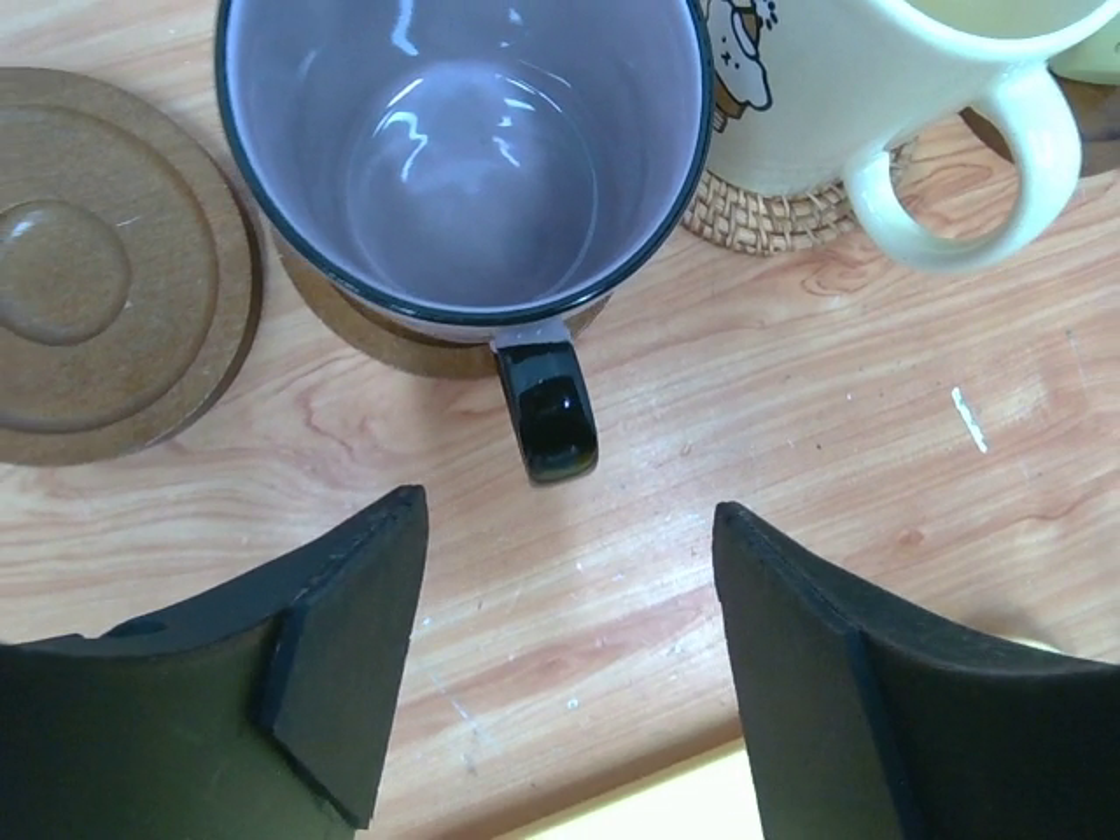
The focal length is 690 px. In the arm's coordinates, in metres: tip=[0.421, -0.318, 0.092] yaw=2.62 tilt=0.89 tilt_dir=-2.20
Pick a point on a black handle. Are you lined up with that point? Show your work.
Black handle: pixel (543, 377)
Going straight down, the gripper lands at: (538, 485)
Error right in the image ≈ -0.007 m
Error up in the image ≈ 0.028 m
Image right, in the arm's axes = (cos(yaw), sin(yaw)) = (cos(2.62), sin(2.62)) = (-0.867, 0.498)
Image up, in the arm's axes = (-sin(yaw), cos(yaw)) = (-0.498, -0.867)
Move = error right * image right + error up * image up = -0.007 * (-0.867, 0.498) + 0.028 * (-0.498, -0.867) = (-0.008, -0.028) m
New position = tip + move = (0.421, -0.318) + (-0.008, -0.028) = (0.413, -0.346) m
Distance to move = sqrt((-0.008)^2 + (-0.028)^2) = 0.029 m
Lined up (within 0.02 m)? 0.029 >= 0.02, so no
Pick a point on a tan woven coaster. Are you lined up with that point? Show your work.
Tan woven coaster: pixel (737, 219)
Going straight down, the gripper lands at: (538, 485)
Error right in the image ≈ 0.062 m
Error up in the image ≈ 0.089 m
Image right, in the arm's axes = (cos(yaw), sin(yaw)) = (cos(2.62), sin(2.62)) = (-0.867, 0.498)
Image up, in the arm's axes = (-sin(yaw), cos(yaw)) = (-0.498, -0.867)
Move = error right * image right + error up * image up = 0.062 * (-0.867, 0.498) + 0.089 * (-0.498, -0.867) = (-0.098, -0.046) m
New position = tip + move = (0.421, -0.318) + (-0.098, -0.046) = (0.323, -0.364) m
Distance to move = sqrt((-0.098)^2 + (-0.046)^2) = 0.108 m
Lined up (within 0.02 m)? 0.108 >= 0.02, so no
